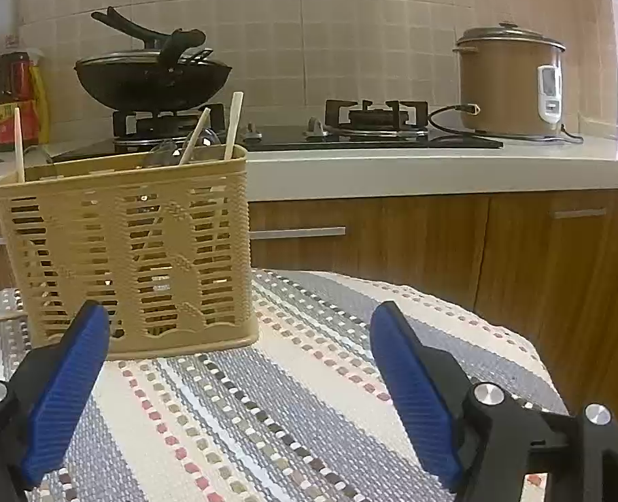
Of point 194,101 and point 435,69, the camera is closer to point 194,101.
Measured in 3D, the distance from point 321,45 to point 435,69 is 33.0 cm.
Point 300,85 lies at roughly 102.0 cm from the camera.
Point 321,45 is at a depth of 99.1 cm.
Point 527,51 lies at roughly 72.6 cm from the camera.
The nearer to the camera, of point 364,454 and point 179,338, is point 364,454.
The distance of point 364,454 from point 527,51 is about 84.7 cm.
